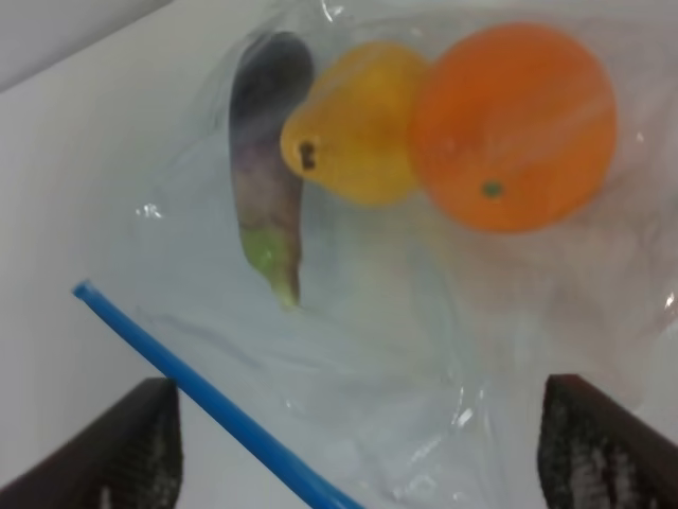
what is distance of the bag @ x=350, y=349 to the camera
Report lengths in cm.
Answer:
About 32.9 cm
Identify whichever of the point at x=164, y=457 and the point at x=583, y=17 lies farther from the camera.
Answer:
The point at x=583, y=17
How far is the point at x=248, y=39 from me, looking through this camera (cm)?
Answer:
About 43.6 cm
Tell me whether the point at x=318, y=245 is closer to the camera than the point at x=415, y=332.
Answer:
No
